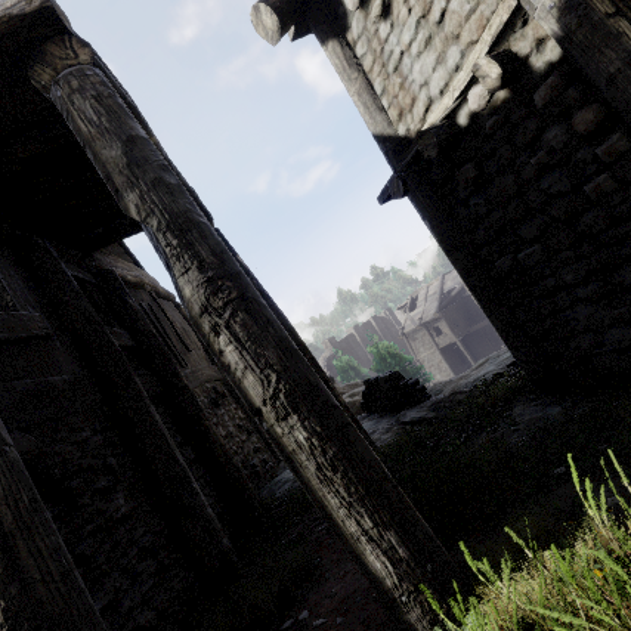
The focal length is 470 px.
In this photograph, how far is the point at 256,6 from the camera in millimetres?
5824

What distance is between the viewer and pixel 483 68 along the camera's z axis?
4161 mm

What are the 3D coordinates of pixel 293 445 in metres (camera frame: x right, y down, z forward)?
(-0.14, 0.71, 2.69)

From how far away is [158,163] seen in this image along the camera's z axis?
3039 mm

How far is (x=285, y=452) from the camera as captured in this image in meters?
2.76

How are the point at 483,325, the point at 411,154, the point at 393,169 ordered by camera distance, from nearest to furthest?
the point at 411,154, the point at 393,169, the point at 483,325

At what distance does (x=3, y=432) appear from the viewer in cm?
304

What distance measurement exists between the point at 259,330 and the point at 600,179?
3.06 m

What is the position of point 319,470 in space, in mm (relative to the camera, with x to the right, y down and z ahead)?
(4, 827, 2668)

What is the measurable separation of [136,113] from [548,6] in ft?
11.5

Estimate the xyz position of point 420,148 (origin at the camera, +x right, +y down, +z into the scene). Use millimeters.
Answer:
(1101, -1822, 5154)

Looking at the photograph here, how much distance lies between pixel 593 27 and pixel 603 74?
33 cm

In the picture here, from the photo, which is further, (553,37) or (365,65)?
(365,65)

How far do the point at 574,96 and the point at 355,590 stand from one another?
13.2ft

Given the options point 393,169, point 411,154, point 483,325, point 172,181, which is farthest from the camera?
point 483,325

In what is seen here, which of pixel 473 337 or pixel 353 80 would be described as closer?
pixel 353 80

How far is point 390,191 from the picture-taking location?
6130 millimetres

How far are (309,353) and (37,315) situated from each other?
157 inches

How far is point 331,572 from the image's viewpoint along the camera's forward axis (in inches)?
161

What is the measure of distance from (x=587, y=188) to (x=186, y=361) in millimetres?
7907

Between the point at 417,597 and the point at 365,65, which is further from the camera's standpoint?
the point at 365,65

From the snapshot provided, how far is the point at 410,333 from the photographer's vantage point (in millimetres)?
50167

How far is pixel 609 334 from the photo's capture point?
4.67 m
